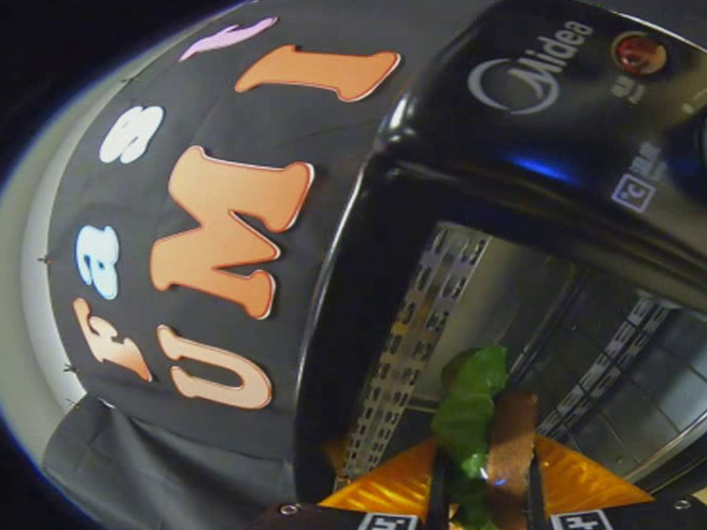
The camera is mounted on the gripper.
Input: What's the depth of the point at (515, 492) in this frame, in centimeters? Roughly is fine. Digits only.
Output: 8
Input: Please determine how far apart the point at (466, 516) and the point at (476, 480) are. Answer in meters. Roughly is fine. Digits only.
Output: 0.02
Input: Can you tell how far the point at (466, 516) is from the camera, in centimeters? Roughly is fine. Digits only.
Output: 9
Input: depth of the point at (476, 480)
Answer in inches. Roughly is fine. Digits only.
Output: 4
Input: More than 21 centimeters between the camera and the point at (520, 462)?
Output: no
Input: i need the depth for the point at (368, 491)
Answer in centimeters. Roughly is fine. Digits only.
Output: 9
